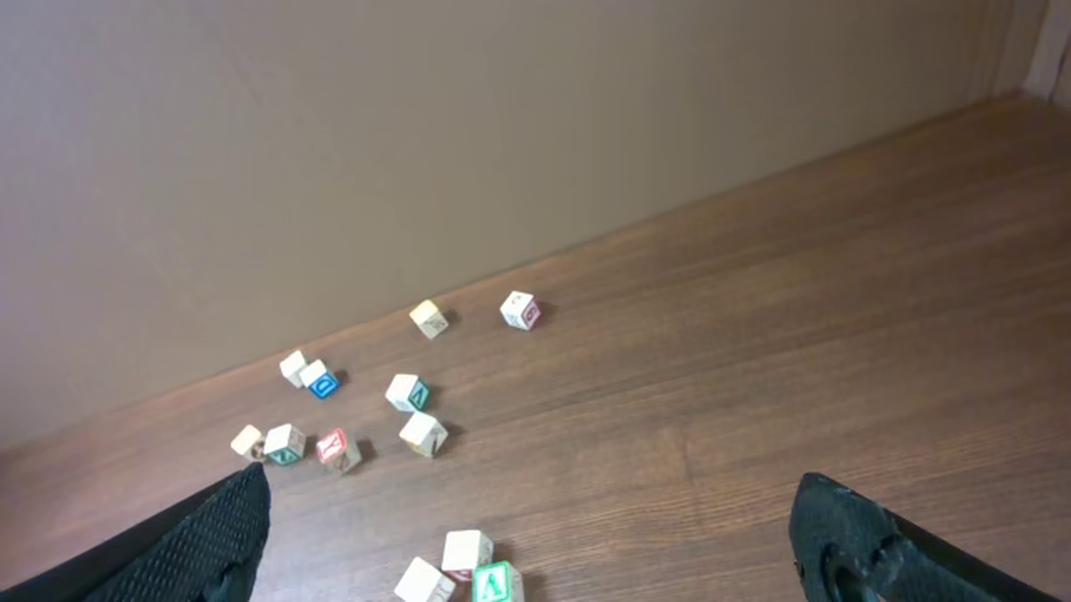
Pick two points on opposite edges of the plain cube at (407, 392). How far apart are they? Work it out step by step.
Actual size: about 4.4 cm
Edges: (387, 392), (429, 392)
Size in pixels = 429 - 387 = 42 px
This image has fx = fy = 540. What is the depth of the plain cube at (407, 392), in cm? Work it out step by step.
Depth = focal length * actual size / size in pixels = 540 * 4.4 / 42 = 56.6 cm
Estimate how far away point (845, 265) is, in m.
0.519
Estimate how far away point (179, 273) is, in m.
0.669
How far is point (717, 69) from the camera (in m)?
0.562
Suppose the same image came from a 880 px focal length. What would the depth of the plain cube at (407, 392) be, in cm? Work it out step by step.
Depth = focal length * actual size / size in pixels = 880 * 4.4 / 42 = 92.2 cm
